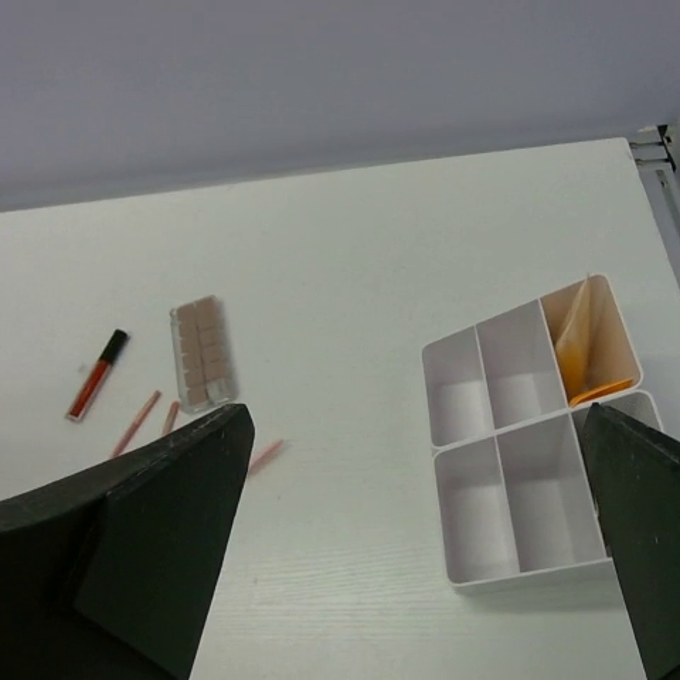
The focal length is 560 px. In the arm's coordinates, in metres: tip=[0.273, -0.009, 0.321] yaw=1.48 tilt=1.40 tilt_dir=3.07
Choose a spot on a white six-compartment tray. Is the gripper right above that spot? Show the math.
White six-compartment tray: at (514, 499)
Going straight down, the gripper lands at: (465, 583)
Gap right in the image ≈ 0.042 m
Gap up in the image ≈ 0.063 m
Image right, in the arm's axes = (cos(yaw), sin(yaw)) = (cos(1.48), sin(1.48)) = (0.091, 0.996)
Image up, in the arm's axes = (-sin(yaw), cos(yaw)) = (-0.996, 0.091)
Move = gap right * image right + gap up * image up = 0.042 * (0.091, 0.996) + 0.063 * (-0.996, 0.091) = (-0.059, 0.048) m
New position = tip + move = (0.273, -0.009) + (-0.059, 0.048) = (0.214, 0.039) m
Distance to move = sqrt((-0.059)^2 + 0.048^2) = 0.076 m
Lined up (within 0.02 m)? 0.076 >= 0.02, so no
